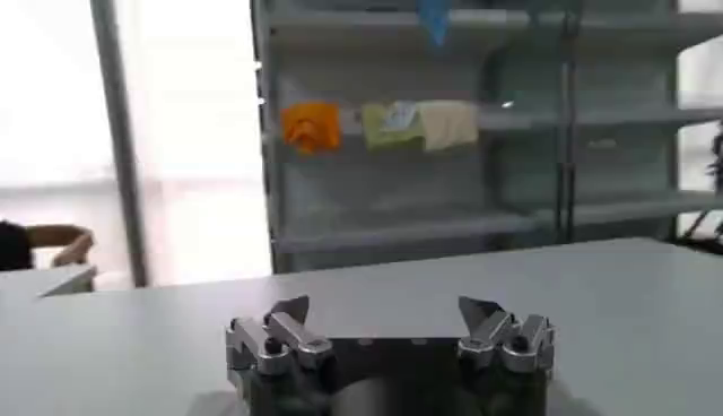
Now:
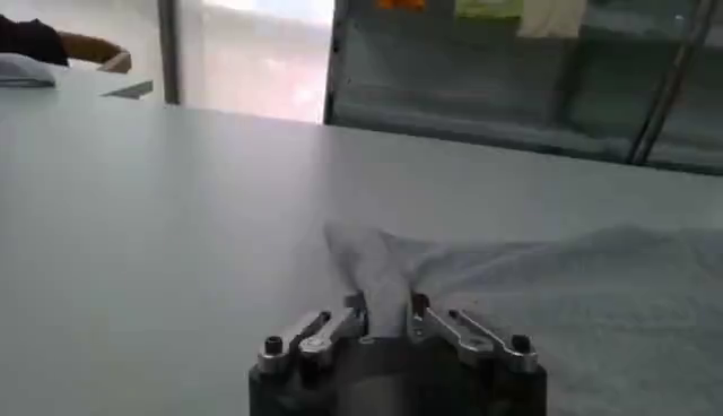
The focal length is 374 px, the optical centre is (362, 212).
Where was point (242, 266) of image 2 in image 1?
out of view
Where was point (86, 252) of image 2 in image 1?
out of view
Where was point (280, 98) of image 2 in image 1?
[241, 239]
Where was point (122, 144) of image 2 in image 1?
[39, 352]
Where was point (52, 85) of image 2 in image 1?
out of view
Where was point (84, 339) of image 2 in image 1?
out of view
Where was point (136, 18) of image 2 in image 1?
[100, 197]
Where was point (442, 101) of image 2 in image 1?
[379, 215]
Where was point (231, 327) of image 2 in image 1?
out of view
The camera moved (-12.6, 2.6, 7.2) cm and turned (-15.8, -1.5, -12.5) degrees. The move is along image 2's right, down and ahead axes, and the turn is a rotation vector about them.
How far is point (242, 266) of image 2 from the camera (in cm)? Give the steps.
In image 1: out of view, so can't triangulate
Depth ~ 23.0 cm
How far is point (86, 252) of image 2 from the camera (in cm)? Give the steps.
In image 1: out of view, so can't triangulate
Depth ~ 22.2 cm
